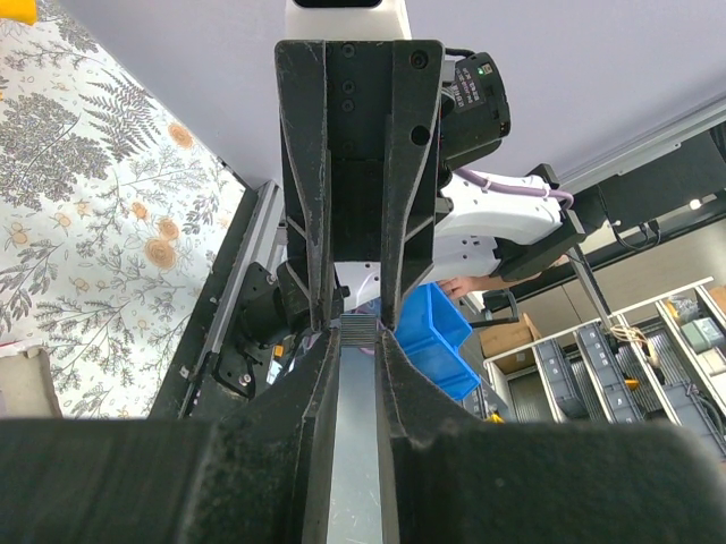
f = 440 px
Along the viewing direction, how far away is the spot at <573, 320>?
180.5 inches.
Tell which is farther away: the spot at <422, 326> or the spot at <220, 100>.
The spot at <422, 326>.
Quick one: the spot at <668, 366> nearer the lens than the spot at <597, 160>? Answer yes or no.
No.
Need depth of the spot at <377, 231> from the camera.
8.6 inches.
